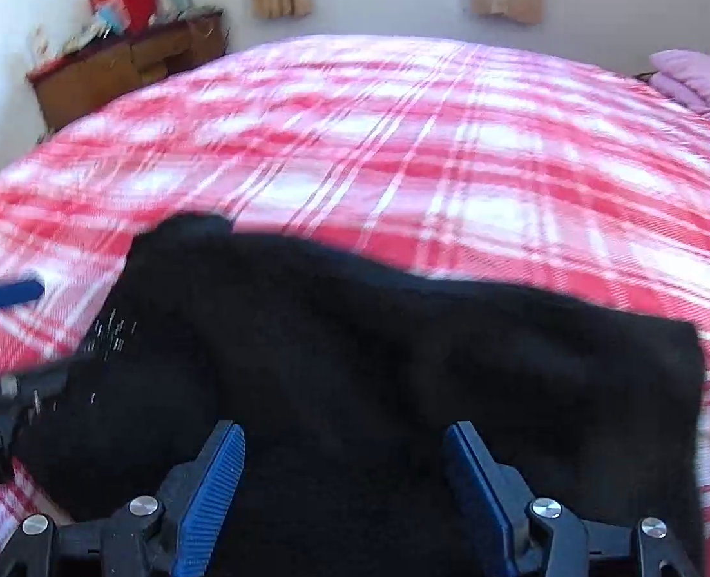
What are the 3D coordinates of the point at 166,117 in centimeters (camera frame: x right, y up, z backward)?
(-25.5, 24.1, -46.6)

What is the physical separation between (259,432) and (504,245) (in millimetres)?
174

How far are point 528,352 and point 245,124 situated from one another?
1.259 ft

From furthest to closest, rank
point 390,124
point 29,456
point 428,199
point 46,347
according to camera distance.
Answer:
1. point 390,124
2. point 428,199
3. point 46,347
4. point 29,456

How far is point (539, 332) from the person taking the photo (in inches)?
5.63

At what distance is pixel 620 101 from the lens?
24.95 inches

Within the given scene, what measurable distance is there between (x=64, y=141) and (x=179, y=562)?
64.9 centimetres

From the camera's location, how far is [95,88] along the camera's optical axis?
1509 millimetres

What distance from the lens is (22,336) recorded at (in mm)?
188

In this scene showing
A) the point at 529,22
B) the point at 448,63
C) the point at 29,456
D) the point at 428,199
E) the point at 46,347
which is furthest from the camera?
the point at 529,22

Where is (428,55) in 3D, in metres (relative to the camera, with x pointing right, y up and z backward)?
(0.169, 0.531, -0.779)

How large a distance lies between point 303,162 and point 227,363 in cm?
21.3

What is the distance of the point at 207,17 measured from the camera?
2.001 m

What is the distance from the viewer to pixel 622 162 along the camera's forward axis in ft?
1.171

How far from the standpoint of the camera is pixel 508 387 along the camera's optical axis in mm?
132

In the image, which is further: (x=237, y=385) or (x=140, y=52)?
(x=140, y=52)

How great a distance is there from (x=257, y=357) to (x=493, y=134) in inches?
13.59

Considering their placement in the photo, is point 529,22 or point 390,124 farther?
point 529,22

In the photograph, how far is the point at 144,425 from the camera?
13.6cm

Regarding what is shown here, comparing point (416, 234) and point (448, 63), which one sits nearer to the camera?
point (416, 234)

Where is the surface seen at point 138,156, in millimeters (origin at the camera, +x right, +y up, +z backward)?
(-228, 145, -362)

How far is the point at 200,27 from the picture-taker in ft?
6.580

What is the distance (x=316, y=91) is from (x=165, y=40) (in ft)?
6.884
